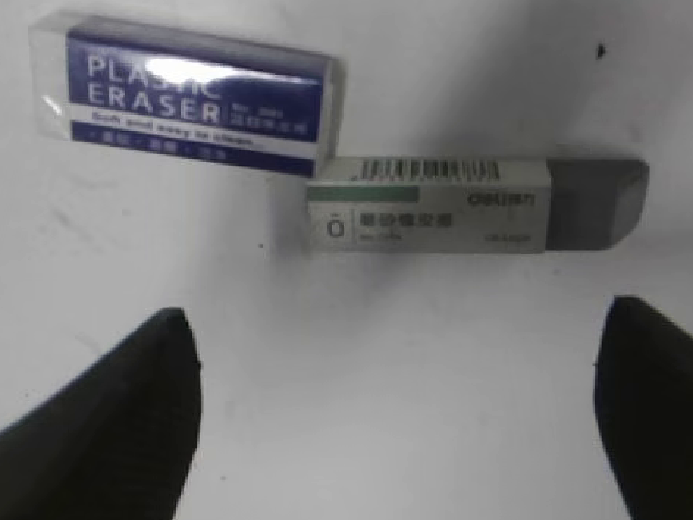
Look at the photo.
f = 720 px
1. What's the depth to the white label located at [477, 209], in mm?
Looks like 139 millimetres.
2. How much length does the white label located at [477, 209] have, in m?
It comes to about 0.046 metres.
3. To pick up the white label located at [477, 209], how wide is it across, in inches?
Probably around 0.7 inches.
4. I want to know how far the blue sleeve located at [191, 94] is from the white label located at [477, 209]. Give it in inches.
About 2.2 inches, straight-line.
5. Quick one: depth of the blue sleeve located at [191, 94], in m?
Depth: 0.126 metres.
